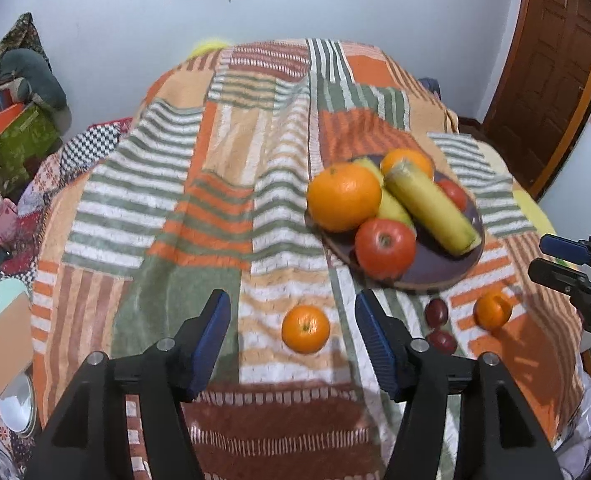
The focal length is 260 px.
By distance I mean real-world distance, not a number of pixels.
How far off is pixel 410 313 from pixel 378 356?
0.133 metres

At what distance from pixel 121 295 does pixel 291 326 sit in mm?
162

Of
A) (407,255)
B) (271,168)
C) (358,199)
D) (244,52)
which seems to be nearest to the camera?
(407,255)

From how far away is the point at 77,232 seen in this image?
0.200 m

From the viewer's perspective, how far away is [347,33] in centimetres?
101.3

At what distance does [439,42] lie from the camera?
42.62 inches

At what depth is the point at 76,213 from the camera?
8.03 inches

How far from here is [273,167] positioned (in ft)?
0.900

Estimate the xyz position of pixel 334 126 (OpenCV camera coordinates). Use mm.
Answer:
(58, -168, 355)

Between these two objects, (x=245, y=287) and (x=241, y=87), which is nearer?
(x=245, y=287)

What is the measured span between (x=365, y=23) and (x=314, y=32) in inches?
11.74

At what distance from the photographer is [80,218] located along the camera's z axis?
0.205 metres

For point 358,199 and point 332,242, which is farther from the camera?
point 332,242

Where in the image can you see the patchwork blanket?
(209, 193)

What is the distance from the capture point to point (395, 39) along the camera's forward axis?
3.498 feet

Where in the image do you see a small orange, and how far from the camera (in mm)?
(305, 328), 165 mm

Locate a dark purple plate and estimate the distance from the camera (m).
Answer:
(436, 271), 0.213 m

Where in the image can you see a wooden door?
(544, 64)

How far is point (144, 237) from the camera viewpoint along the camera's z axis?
23.6cm

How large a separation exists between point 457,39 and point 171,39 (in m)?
1.737

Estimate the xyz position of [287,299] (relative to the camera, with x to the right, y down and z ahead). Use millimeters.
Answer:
(-6, 47, 200)
